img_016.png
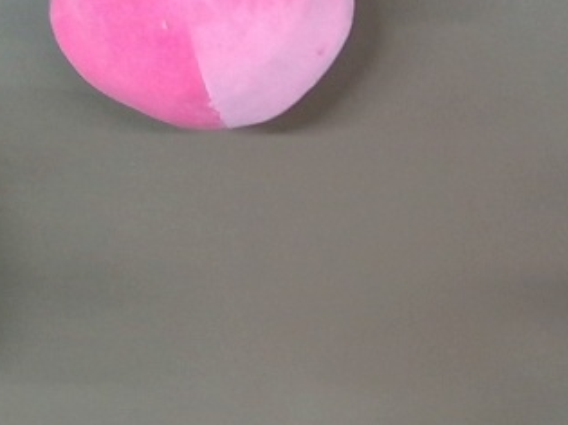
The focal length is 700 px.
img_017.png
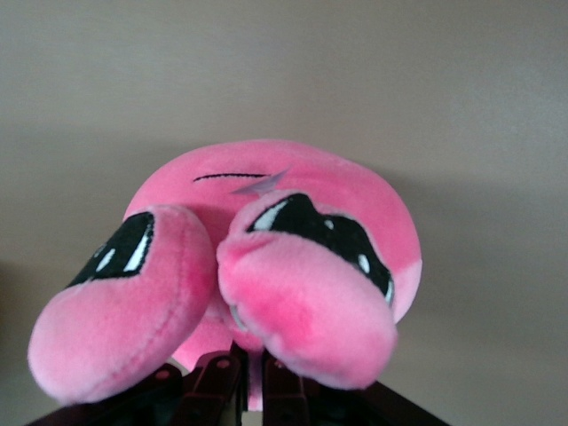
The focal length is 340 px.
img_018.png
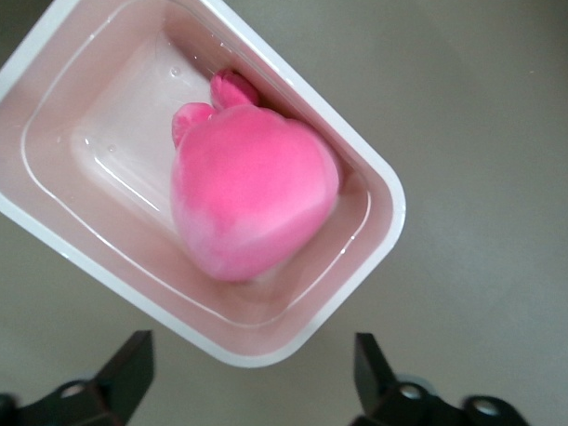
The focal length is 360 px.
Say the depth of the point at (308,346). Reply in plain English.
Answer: 50.6 cm.
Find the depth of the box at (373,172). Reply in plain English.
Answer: About 32.5 cm.
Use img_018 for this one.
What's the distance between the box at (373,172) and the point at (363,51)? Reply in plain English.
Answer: I'd say 18.6 cm.
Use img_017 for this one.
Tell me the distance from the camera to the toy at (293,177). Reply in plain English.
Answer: I'd estimate 14.4 cm.
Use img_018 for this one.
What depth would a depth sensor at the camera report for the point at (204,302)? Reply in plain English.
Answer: 38.2 cm from the camera.
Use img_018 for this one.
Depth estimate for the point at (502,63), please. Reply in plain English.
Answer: 45.4 cm.
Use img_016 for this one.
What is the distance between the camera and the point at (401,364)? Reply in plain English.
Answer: The camera is 59.0 cm from the point at (401,364).
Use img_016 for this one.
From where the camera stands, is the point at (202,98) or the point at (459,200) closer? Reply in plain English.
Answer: That's the point at (202,98).
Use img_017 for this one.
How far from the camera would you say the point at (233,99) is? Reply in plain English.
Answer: About 27.4 cm from the camera.
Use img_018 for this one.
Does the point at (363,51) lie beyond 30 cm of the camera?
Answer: yes
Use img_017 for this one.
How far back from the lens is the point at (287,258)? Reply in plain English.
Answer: Around 8.7 cm.
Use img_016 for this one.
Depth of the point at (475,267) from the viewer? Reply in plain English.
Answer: Close to 55.4 cm.
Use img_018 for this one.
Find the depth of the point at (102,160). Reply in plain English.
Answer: It's roughly 41.0 cm from the lens.
